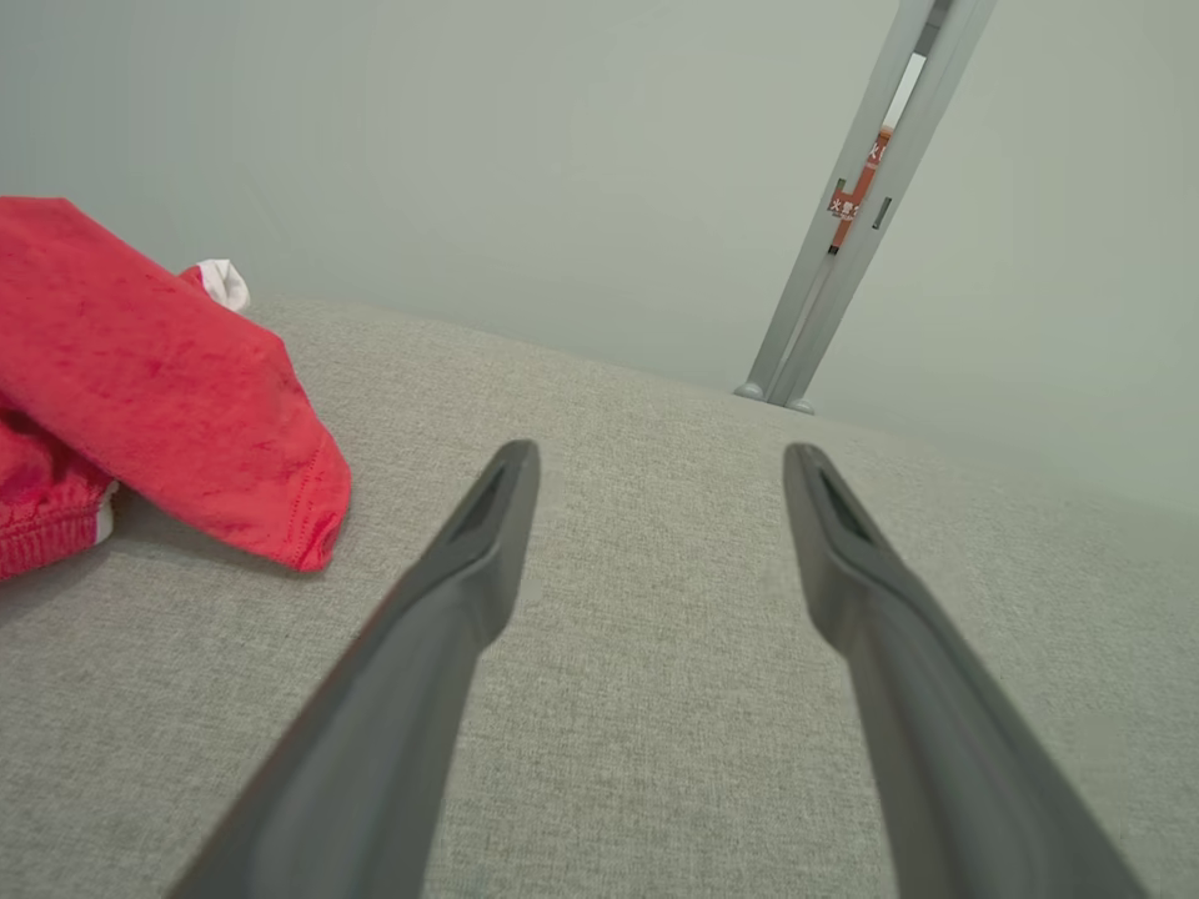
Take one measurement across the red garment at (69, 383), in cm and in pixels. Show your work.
Physical size ≈ 12.0 cm
Opposite edges: (42, 200), (93, 541)
Size in the image = √((93 − 42)² + (541 − 200)²) = 345 px
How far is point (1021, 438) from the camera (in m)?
0.805
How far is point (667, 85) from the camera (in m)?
0.603
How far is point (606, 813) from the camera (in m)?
0.190
